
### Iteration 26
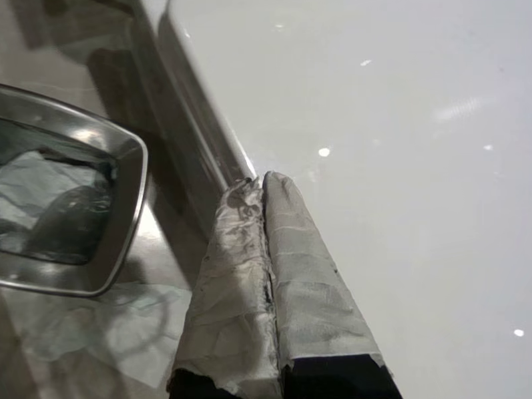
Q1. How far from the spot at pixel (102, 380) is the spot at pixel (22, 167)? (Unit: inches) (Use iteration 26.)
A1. About 14.7 inches.

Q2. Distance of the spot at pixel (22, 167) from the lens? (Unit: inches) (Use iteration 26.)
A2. About 19.9 inches.


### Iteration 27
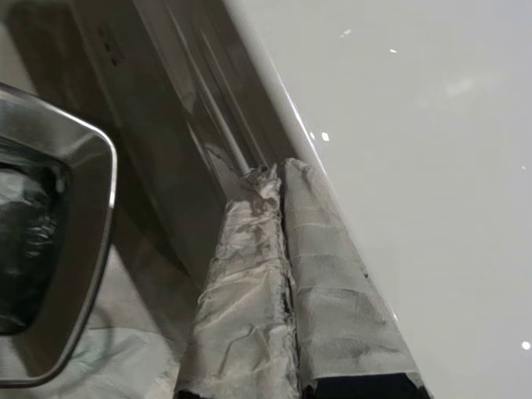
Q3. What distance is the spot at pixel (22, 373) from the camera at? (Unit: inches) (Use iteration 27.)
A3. About 11.7 inches.

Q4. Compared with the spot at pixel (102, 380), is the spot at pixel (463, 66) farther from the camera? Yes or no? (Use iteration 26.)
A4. No.

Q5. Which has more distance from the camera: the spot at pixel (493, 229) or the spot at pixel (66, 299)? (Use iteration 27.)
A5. The spot at pixel (66, 299).

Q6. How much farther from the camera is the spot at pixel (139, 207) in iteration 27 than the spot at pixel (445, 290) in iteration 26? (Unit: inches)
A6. 11.5 inches.

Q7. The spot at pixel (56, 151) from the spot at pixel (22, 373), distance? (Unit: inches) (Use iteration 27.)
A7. About 5.5 inches.

